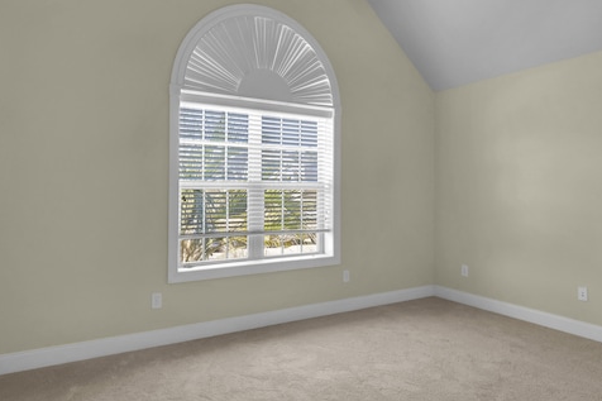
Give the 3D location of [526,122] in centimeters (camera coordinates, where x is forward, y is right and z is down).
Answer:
(420, 208, -73)

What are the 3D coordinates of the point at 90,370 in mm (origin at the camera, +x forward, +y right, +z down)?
(2841, -1405, 1127)

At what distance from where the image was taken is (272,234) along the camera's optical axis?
3.95 meters

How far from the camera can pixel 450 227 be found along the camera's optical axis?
4.92 m

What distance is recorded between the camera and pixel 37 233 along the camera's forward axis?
111 inches

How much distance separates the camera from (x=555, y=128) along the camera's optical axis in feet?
13.1

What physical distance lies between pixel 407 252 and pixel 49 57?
3818 mm

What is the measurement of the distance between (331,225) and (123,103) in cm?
220

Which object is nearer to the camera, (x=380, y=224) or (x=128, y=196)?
(x=128, y=196)

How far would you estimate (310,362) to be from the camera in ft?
10.2

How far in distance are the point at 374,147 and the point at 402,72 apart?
92 centimetres

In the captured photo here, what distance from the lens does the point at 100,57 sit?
3.02 metres

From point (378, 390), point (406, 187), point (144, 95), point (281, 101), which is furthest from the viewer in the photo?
point (406, 187)

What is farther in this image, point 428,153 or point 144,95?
point 428,153

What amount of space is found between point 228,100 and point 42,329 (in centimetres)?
220

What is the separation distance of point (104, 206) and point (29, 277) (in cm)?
66

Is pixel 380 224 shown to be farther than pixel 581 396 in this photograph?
Yes

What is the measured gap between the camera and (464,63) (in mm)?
4495

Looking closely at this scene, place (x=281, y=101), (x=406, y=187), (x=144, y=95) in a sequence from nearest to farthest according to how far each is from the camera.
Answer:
(x=144, y=95)
(x=281, y=101)
(x=406, y=187)

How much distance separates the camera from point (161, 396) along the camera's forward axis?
2.53 m

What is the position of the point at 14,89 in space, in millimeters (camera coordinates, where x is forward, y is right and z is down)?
(2720, -1895, -736)

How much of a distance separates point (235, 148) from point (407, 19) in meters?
2.23

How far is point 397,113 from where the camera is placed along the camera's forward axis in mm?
4724
